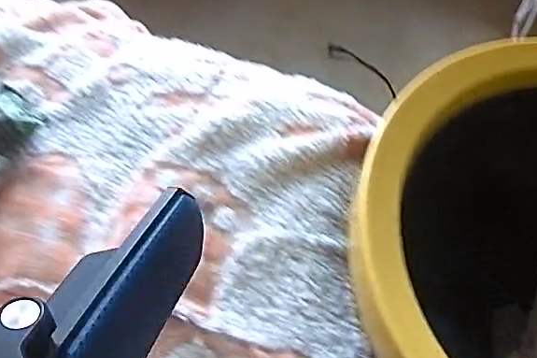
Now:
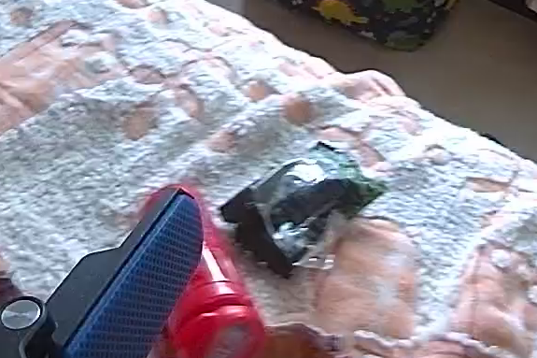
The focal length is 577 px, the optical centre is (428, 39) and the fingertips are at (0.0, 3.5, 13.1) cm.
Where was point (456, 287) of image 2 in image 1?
[113, 220]
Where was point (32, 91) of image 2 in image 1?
out of view
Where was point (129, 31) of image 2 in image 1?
out of view
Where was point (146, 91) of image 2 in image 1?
out of view
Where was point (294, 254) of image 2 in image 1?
out of view
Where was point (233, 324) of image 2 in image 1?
out of view
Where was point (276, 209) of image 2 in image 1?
out of view
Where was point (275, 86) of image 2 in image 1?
out of view
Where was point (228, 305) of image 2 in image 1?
out of view
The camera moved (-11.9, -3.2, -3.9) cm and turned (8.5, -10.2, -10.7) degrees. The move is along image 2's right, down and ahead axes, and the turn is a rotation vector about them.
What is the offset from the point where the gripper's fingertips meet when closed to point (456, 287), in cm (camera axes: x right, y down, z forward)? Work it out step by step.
Match in image 1: (113, 220)
Lens distortion: too large to triangulate
Estimated depth: about 24.9 cm
Right of the camera: about 1.3 cm
Down from the camera: about 11.5 cm
Offset = (right, down, depth) - fingertips = (1.3, 11.5, 24.9) - (0.0, 3.5, 13.1) = (1.3, 8.0, 11.8) cm
Is that point where the fingertips would close? no
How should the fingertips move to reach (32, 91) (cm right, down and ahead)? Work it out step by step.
Match in image 1: out of view, so can't triangulate
Estimated depth: about 25.4 cm
Right of the camera: about -21.1 cm
Down from the camera: about 2.8 cm
Offset = (right, down, depth) - fingertips = (-21.1, 2.8, 25.4) - (0.0, 3.5, 13.1) = (-21.1, -0.7, 12.3) cm
Is that point where the fingertips would close? no
